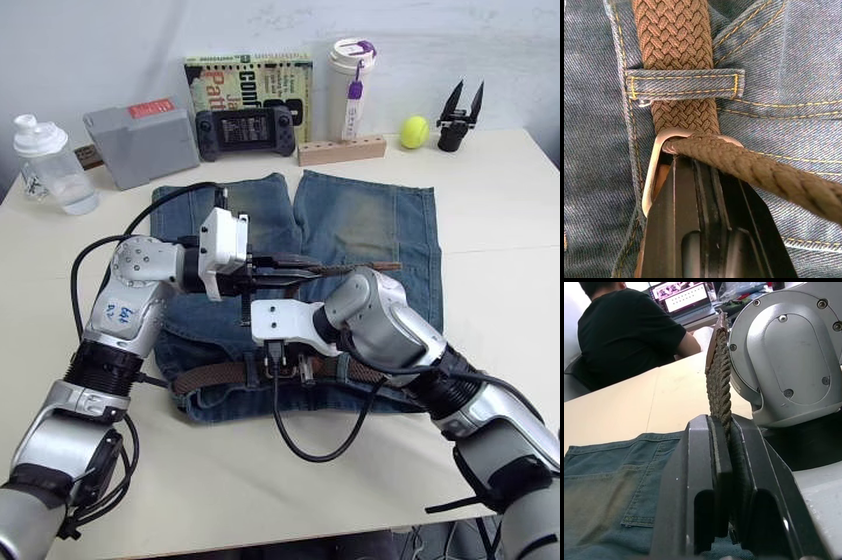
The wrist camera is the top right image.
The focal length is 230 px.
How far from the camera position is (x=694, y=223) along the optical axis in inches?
2.23

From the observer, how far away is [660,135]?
94 mm

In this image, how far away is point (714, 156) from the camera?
65 millimetres

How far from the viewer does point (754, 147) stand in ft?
0.352

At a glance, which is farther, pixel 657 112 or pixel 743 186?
pixel 657 112

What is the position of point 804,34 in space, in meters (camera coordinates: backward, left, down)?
(-0.116, -0.051, -0.053)

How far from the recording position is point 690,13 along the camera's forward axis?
9.4 cm

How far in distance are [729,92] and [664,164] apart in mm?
42

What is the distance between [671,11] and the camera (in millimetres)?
93

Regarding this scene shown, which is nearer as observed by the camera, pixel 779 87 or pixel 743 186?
pixel 743 186

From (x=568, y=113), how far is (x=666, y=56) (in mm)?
51

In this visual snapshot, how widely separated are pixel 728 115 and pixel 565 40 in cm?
8.5

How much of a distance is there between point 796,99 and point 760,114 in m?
0.019

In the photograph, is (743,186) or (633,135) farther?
(633,135)

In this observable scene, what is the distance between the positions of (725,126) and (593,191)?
0.066 metres

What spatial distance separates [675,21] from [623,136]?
0.178ft

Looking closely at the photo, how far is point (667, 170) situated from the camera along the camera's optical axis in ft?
0.302

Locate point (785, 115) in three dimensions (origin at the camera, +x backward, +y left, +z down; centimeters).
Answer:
(-11.1, -4.0, -1.1)

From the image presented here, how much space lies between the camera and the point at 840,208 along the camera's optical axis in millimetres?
46

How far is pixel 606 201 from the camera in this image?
0.318 feet

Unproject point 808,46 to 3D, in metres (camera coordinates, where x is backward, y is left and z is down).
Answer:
(-0.117, -0.053, -0.047)
